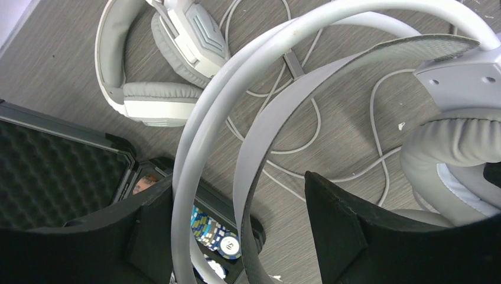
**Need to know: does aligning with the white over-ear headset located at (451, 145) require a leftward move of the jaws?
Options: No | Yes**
No

